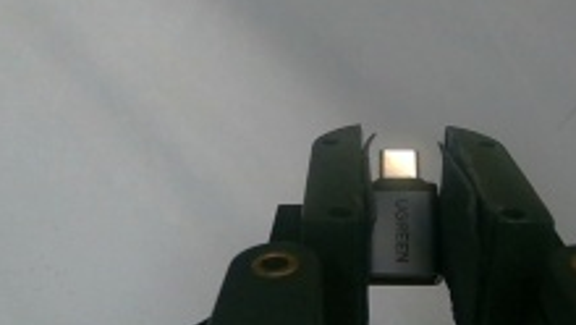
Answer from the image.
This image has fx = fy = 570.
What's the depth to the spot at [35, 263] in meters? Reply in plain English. The camera is separated from the spot at [35, 263] by 0.156 meters.
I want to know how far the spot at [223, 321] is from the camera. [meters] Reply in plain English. The spot at [223, 321] appears at a camera distance of 0.063 meters.
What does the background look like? A plain, pale grey surface
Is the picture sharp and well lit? Not very; it's a bit soft and grainy, with dim lighting that leaves the gripper quite dark.
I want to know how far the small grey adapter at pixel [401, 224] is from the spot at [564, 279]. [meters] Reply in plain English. The distance of the small grey adapter at pixel [401, 224] from the spot at [564, 279] is about 0.031 meters.
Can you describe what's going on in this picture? A dark gripper with two jaws is holding or surrounding a small grey UGREEN adapter with a shiny metal plug pointing up. Behind it is a plain, pale grey surface with nothing else on it.
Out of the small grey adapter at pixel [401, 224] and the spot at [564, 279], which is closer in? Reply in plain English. From the camera's viewpoint, the closer of the small grey adapter at pixel [401, 224] and the spot at [564, 279] is the spot at [564, 279].
